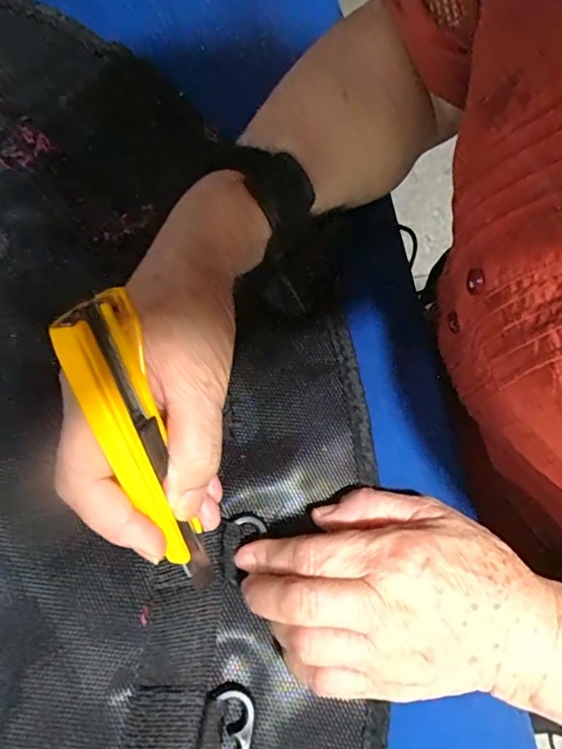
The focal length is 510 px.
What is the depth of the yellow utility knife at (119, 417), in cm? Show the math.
Edge pixels: (100, 293), (197, 585)
Actual size across the view ≈ 13.5 cm
Size in pixels = √((197 − 100)² + (585 − 293)²) = 308 px
Depth = focal length × actual size ÷ size in pixels = 510 × 13.5 ÷ 308 = 22.4 cm
